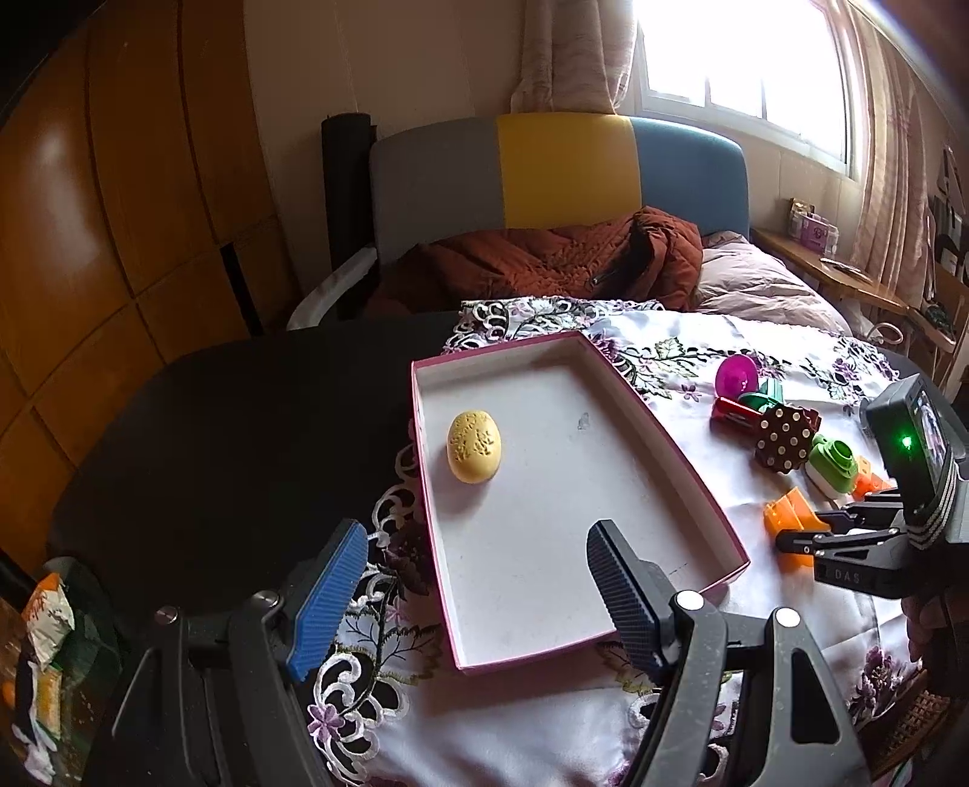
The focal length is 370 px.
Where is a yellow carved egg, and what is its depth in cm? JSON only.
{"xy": [472, 435], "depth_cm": 29.4}
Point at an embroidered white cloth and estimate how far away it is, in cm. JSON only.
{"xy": [395, 717], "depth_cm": 16.5}
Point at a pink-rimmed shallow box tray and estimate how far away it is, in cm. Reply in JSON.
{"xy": [587, 454], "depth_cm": 30.1}
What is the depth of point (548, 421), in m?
0.335
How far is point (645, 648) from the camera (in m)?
0.064
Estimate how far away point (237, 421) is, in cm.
40.9
